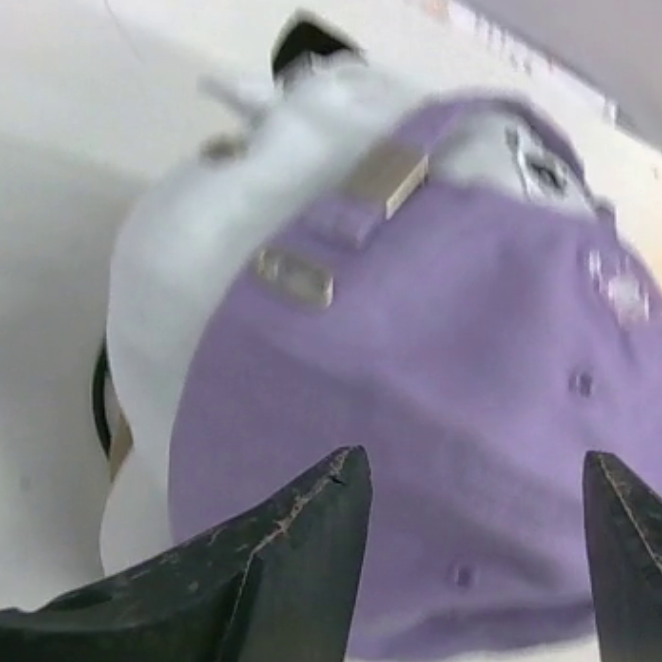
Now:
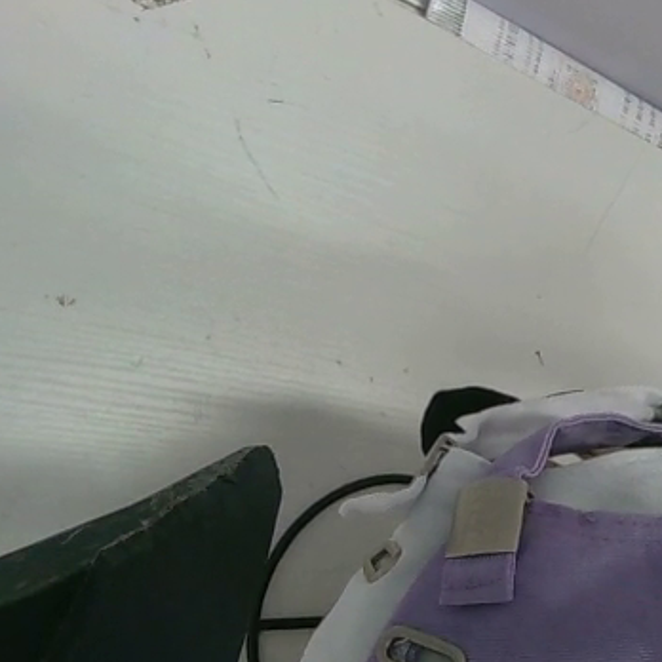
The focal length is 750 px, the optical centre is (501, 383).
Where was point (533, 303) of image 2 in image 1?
hidden
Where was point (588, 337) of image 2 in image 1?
hidden
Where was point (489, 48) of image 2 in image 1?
out of view
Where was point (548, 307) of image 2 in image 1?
hidden
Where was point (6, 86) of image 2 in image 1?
out of view
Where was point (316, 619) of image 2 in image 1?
hidden
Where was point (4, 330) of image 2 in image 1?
out of view
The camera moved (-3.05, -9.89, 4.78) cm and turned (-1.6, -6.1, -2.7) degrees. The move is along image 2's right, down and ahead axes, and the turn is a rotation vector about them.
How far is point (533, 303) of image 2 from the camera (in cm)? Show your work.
Same point in image 1: hidden, so can't triangulate
Depth ~ 44.6 cm
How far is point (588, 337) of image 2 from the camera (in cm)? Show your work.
Same point in image 1: hidden, so can't triangulate
Depth ~ 46.9 cm
